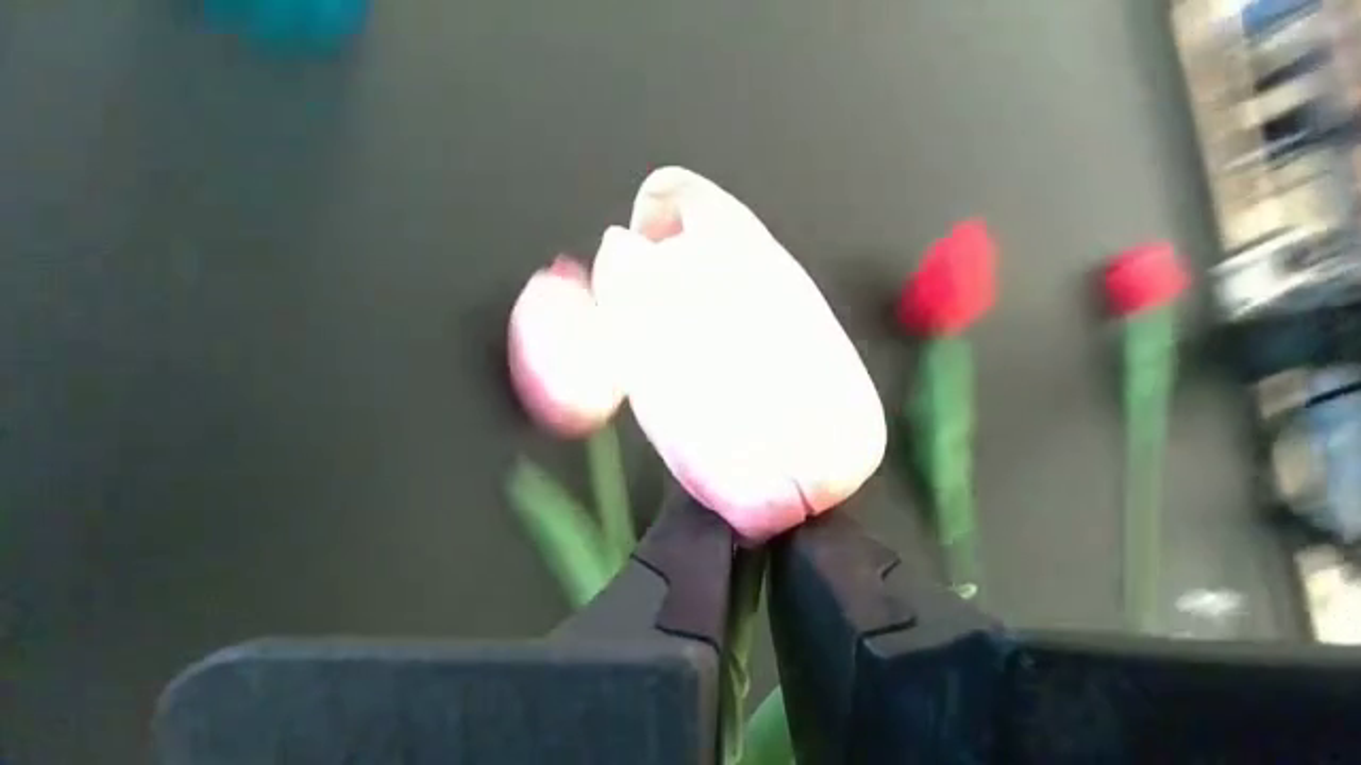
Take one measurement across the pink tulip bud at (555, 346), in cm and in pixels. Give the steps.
Physical span ~ 4.9 cm
Edge pixels: (533, 278), (583, 433)
Span in the image = sqrt((583 - 533)**2 + (433 - 278)**2) = 163 px
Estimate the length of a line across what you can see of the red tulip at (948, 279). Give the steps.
Physical span ~ 3.7 cm
Edge pixels: (926, 257), (982, 313)
Span in the image = sqrt((982 - 926)**2 + (313 - 257)**2) = 79 px
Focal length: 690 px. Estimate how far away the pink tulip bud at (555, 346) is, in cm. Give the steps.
Depth = focal length * physical span / span in the image = 690 * 4.9 / 163 = 20.7 cm
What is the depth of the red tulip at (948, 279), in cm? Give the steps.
Depth = focal length * physical span / span in the image = 690 * 3.7 / 79 = 32.3 cm
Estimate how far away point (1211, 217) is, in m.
0.587
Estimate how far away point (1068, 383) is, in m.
0.424
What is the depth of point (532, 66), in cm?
23.3
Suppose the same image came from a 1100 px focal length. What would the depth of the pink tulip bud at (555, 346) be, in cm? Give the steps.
Depth = focal length * physical span / span in the image = 1100 * 4.9 / 163 = 33.1 cm
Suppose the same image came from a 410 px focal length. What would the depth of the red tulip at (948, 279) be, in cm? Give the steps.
Depth = focal length * physical span / span in the image = 410 * 3.7 / 79 = 19.2 cm
